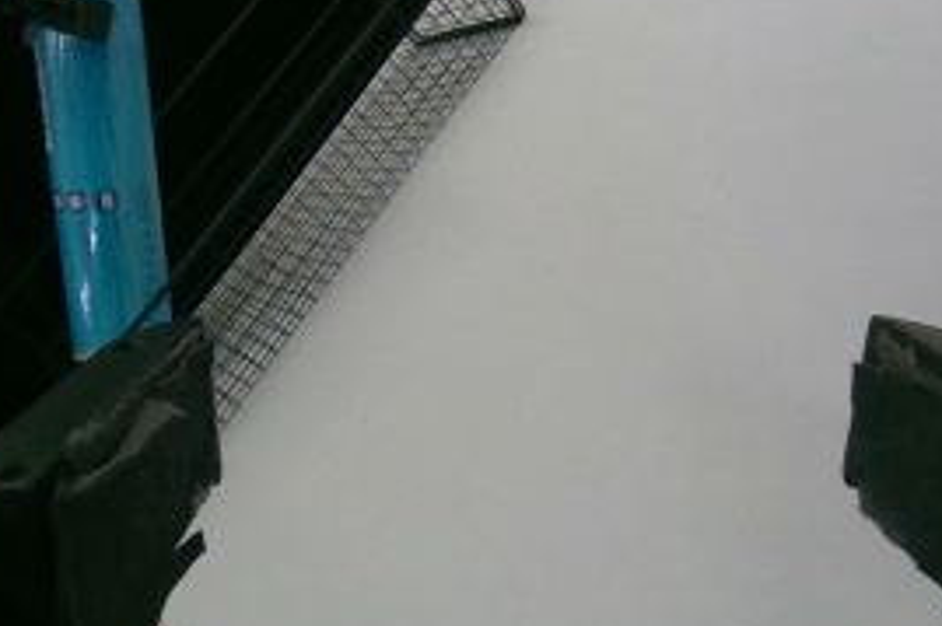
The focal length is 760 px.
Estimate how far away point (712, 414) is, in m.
0.239
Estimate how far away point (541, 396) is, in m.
0.293
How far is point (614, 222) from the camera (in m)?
0.326
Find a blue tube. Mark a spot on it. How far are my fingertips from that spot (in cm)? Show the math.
Where the fingertips would meet: at (524, 355), depth ≈ 11.2 cm
Blue tube: at (75, 82), depth ≈ 41.2 cm
Ahead = object depth - fingertip depth = 41.2 - 11.2 = 30.0 cm
Right of the fingertips ≈ -22.1 cm
Down from the fingertips ≈ -13.1 cm
Total distance = √(ahead² + right² + down²) = √(30.0² + (-22.1)² + (-13.1)²) = 39.5 cm
